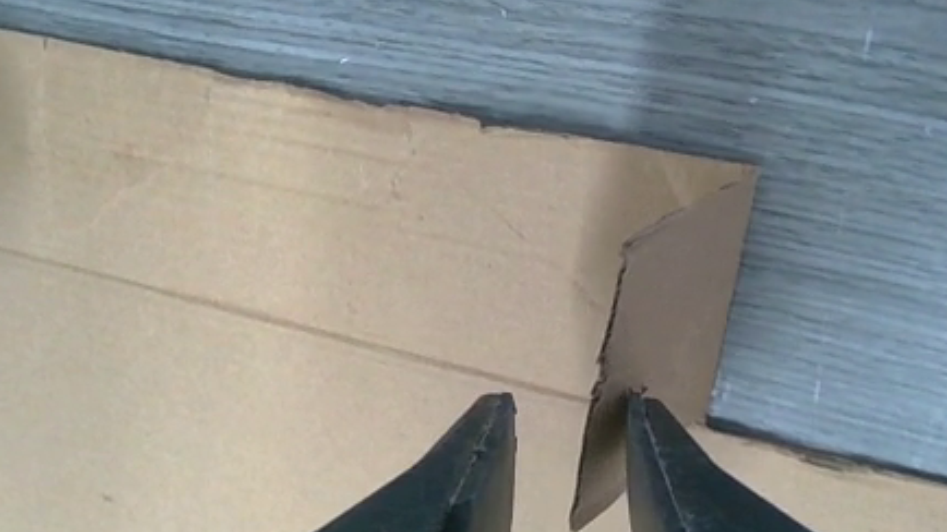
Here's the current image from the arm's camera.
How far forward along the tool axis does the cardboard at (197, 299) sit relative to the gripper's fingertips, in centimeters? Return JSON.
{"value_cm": 6.1}
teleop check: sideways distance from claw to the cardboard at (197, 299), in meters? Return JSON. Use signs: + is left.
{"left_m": 0.096}
